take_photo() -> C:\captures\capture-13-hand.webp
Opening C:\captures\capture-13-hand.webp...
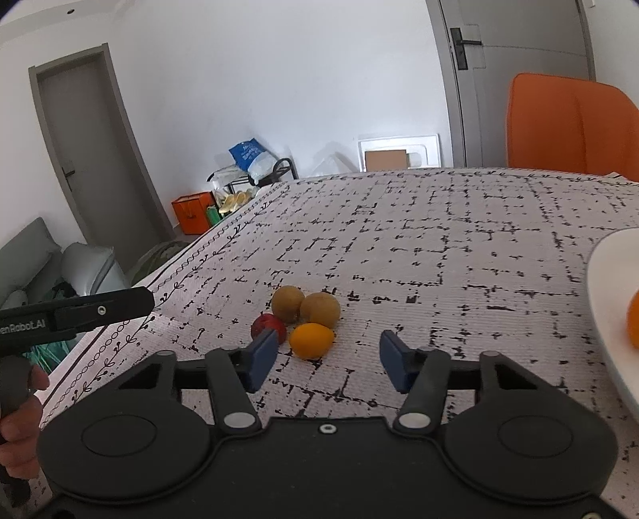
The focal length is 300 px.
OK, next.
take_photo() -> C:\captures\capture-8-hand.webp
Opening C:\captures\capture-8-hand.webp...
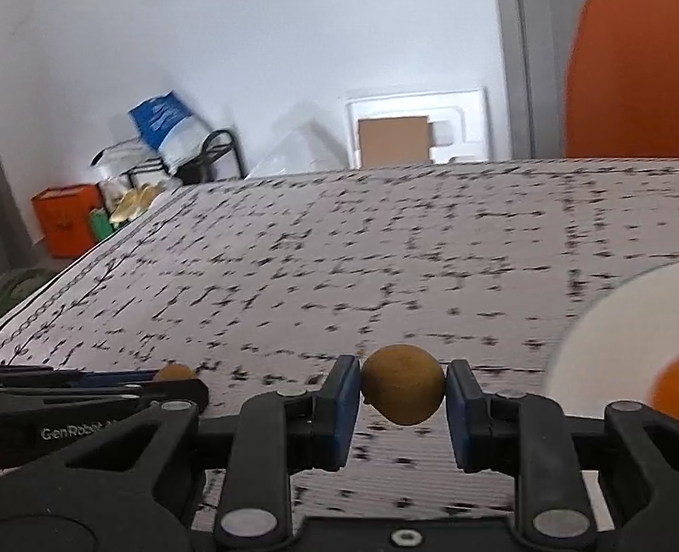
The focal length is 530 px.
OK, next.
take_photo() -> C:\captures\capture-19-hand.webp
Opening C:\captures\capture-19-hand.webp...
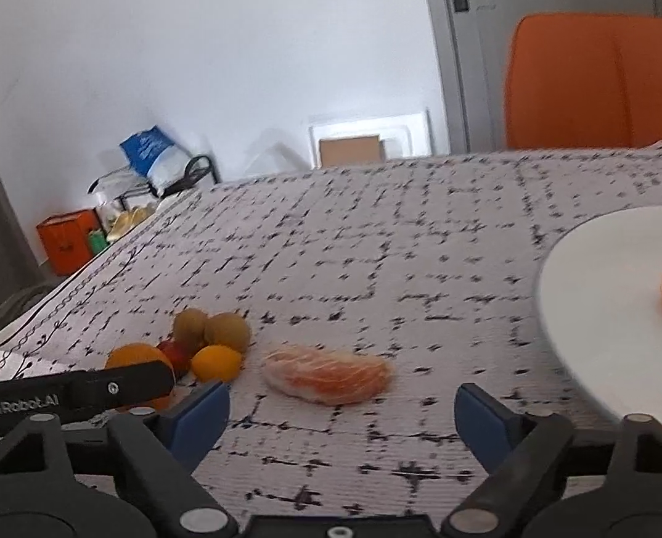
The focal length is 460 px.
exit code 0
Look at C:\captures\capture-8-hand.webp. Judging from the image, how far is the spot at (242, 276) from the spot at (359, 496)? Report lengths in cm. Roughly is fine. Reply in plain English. Measured in 3D, the distance from the spot at (242, 276) to the spot at (359, 496) is 22 centimetres.
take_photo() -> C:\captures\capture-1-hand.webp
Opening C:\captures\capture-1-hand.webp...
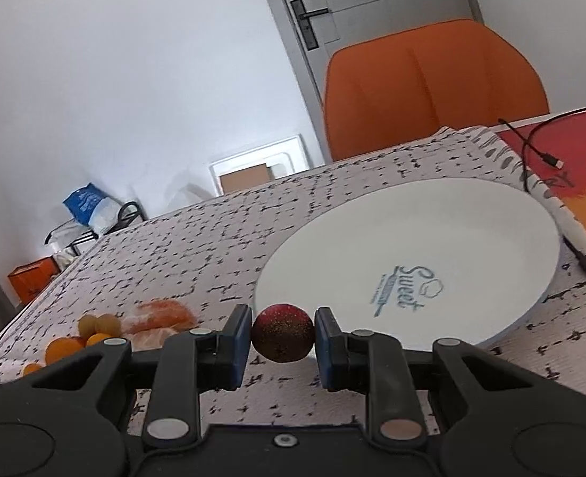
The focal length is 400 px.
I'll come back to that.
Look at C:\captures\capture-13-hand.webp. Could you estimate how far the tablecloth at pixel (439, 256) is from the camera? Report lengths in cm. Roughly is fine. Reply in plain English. Relative to the camera, the tablecloth at pixel (439, 256) sits at a depth of 24 centimetres.
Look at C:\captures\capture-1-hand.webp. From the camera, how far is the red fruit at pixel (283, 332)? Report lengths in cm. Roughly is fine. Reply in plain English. The red fruit at pixel (283, 332) lies at roughly 12 centimetres from the camera.
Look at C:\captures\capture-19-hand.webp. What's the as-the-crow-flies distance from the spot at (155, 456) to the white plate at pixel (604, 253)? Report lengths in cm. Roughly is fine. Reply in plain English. The distance separating the spot at (155, 456) and the white plate at pixel (604, 253) is roughly 25 centimetres.
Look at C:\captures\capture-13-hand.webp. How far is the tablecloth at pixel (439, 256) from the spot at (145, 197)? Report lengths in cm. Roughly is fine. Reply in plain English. The spot at (145, 197) lies at a distance from the tablecloth at pixel (439, 256) of about 271 centimetres.
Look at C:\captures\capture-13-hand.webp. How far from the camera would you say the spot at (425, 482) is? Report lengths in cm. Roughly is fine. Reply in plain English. The distance between the lens and the spot at (425, 482) is 4 centimetres.
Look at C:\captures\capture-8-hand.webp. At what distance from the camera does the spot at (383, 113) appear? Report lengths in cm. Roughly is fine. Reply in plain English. The spot at (383, 113) is at a depth of 170 centimetres.
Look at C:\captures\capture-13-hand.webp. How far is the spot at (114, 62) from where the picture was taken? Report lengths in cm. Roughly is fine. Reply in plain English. The depth of the spot at (114, 62) is 165 centimetres.
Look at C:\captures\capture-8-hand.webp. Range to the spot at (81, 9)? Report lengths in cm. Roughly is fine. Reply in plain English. The spot at (81, 9) is at a depth of 189 centimetres.
